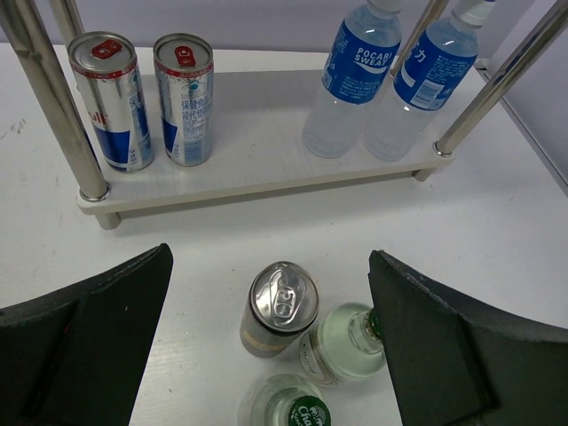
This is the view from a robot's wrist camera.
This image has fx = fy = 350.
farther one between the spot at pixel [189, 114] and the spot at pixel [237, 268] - the spot at pixel [237, 268]
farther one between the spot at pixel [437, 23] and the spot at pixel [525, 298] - the spot at pixel [525, 298]
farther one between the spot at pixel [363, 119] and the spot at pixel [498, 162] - the spot at pixel [498, 162]
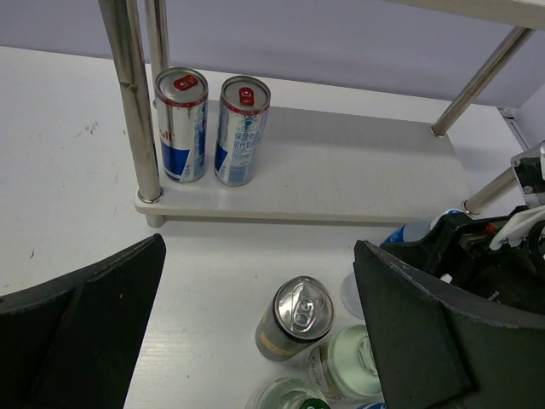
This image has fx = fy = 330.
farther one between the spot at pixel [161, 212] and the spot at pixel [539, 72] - the spot at pixel [539, 72]
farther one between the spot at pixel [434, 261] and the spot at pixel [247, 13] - the spot at pixel [247, 13]
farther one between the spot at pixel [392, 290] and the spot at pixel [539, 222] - the spot at pixel [539, 222]
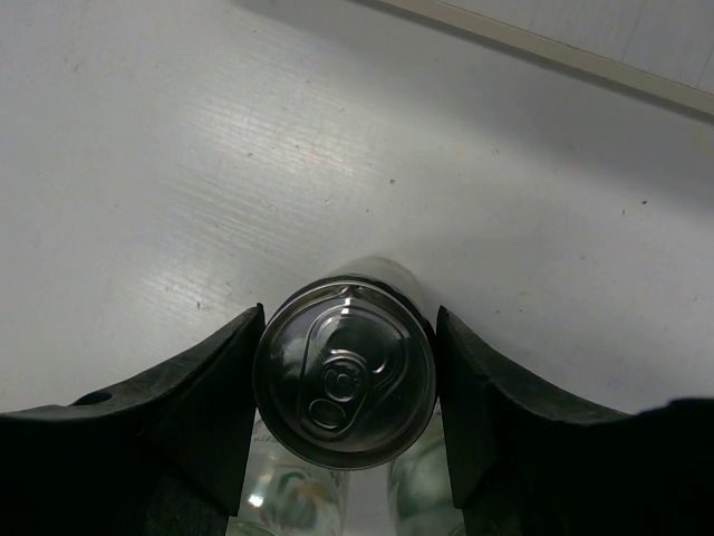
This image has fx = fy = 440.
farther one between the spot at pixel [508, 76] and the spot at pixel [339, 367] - the spot at pixel [508, 76]
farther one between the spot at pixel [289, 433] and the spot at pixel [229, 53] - the spot at pixel [229, 53]
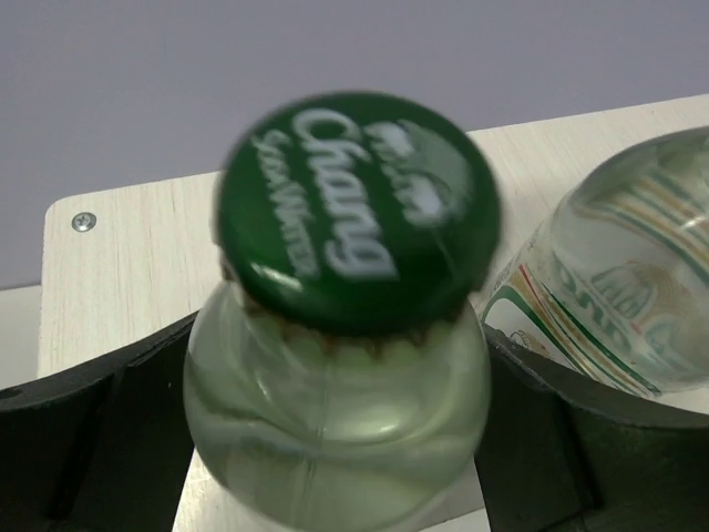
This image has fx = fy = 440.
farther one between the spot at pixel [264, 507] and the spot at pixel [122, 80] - the spot at pixel [122, 80]
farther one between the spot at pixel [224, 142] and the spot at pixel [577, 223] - the spot at pixel [224, 142]
